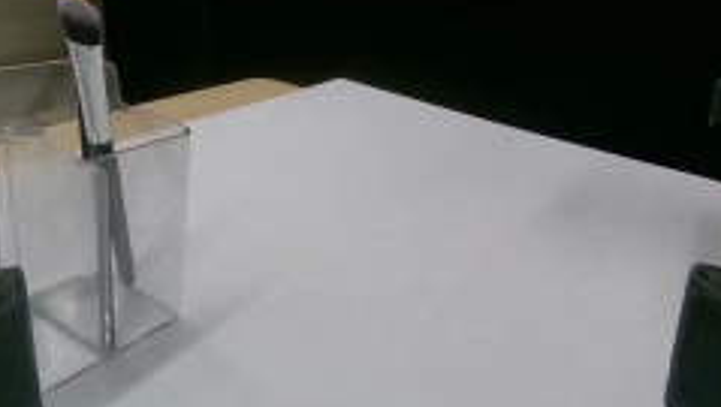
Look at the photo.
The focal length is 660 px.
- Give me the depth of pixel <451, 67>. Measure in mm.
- ~1353 mm.
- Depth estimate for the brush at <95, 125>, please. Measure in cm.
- ~19.8 cm.
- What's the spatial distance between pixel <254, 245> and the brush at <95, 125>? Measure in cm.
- ~16.0 cm.
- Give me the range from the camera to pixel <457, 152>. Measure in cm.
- ~54.3 cm.
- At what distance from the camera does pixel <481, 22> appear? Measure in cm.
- ~129.3 cm.
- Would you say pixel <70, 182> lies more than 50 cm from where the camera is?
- Nope.
